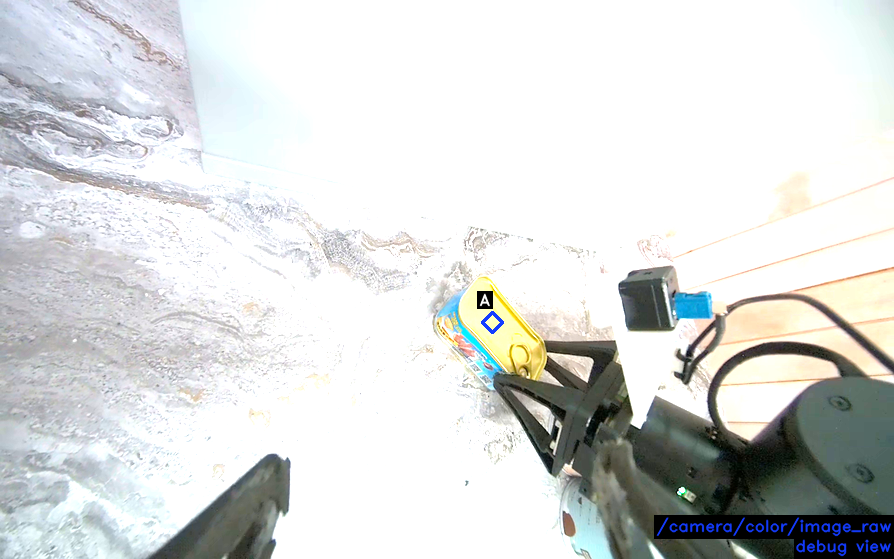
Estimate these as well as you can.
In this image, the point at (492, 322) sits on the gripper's right.
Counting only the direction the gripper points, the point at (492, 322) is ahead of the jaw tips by 6.8 inches.
